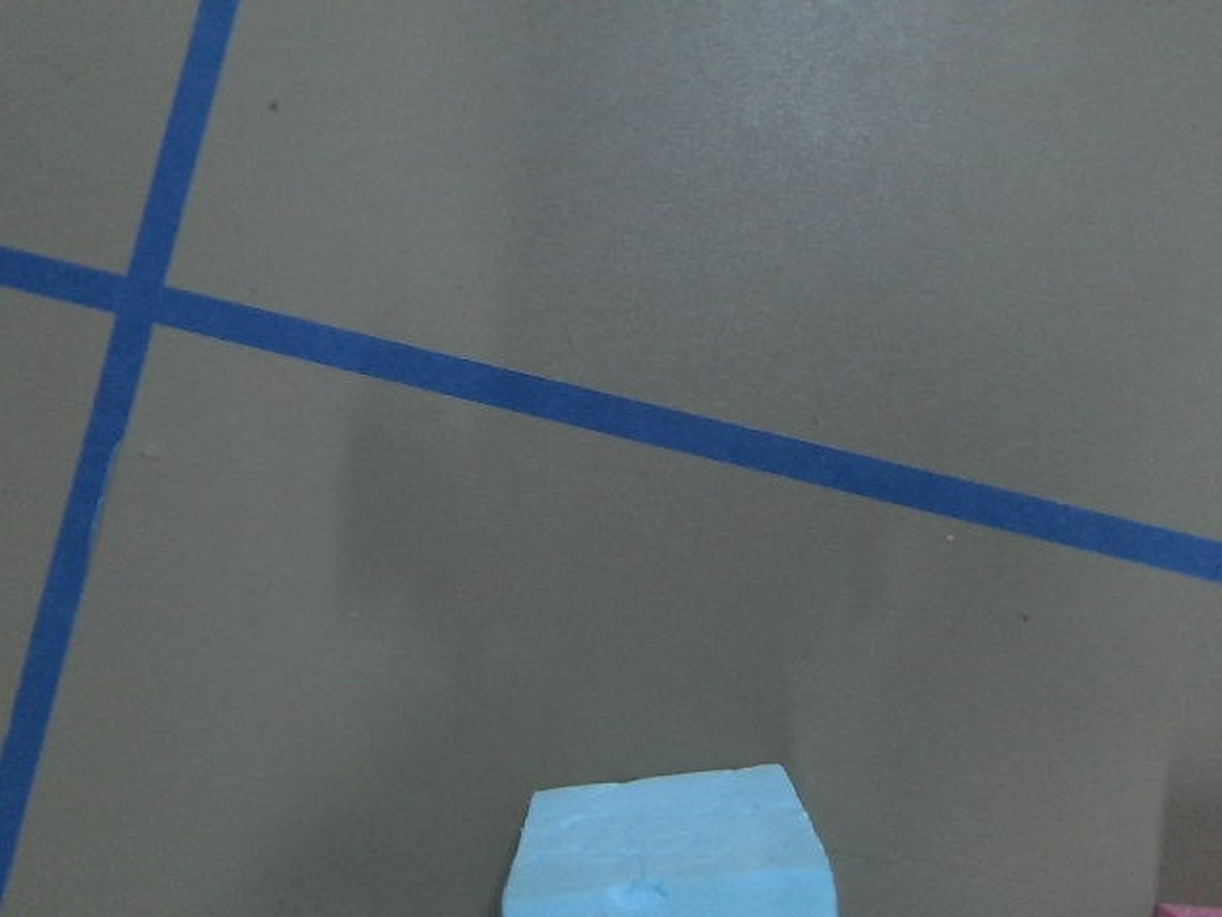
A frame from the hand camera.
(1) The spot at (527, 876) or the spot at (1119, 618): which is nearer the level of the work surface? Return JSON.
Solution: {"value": "spot at (1119, 618)"}
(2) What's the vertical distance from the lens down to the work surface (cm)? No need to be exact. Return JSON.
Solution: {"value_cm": 22}
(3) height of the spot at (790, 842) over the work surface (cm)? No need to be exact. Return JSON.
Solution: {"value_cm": 4}
